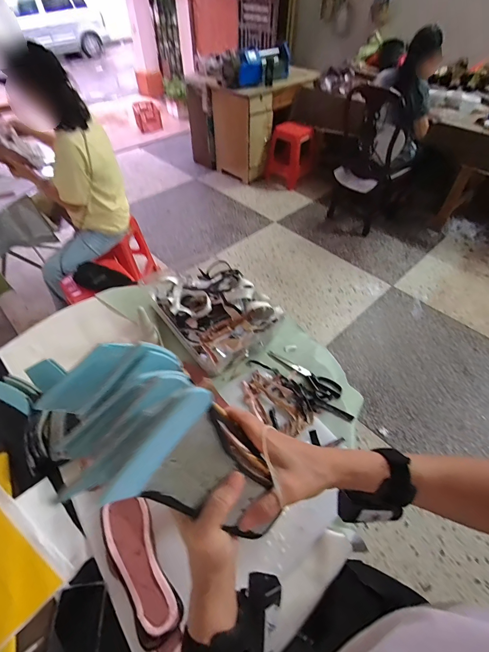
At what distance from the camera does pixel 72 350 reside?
855mm

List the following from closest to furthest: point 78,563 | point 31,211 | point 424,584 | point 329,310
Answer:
point 78,563 < point 424,584 < point 31,211 < point 329,310

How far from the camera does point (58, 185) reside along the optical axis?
1.30 meters

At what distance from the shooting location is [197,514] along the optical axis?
10.08 inches

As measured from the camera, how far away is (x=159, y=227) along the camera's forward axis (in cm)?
242.5

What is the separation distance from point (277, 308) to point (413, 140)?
196.3 centimetres

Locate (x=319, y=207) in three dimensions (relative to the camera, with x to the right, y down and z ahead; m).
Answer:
(0.630, -0.992, 2.600)

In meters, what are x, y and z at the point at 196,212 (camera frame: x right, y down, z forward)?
(-0.398, -0.939, 2.554)

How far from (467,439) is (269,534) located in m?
1.28

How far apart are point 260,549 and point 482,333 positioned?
1.89 metres

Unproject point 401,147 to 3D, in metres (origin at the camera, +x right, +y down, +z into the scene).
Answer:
(1.031, -1.172, 2.040)

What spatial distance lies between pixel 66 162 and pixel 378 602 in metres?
1.60

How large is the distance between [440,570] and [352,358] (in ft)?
2.99

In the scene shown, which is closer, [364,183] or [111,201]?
[111,201]

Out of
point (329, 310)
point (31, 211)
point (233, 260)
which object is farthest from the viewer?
point (233, 260)

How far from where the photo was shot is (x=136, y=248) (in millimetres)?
1959

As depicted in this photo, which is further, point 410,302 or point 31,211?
point 410,302

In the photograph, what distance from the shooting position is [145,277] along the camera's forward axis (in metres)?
2.02

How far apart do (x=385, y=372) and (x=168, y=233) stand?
1.80 metres

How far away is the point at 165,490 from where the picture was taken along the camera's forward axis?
0.24m

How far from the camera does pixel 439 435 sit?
142.9 cm

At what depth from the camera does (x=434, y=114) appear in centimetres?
207.1

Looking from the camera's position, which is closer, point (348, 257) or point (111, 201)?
point (111, 201)
